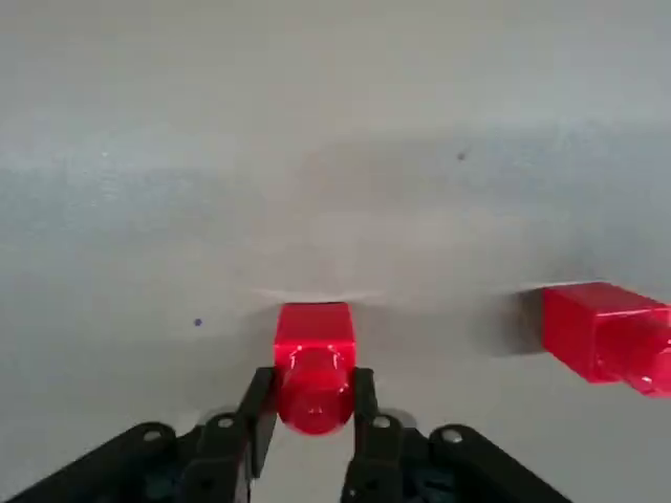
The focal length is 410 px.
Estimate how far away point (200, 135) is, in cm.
16.7
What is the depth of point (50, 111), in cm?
16.3
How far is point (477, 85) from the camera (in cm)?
16.6
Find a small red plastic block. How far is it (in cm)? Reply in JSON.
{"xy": [314, 352], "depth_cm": 14.6}
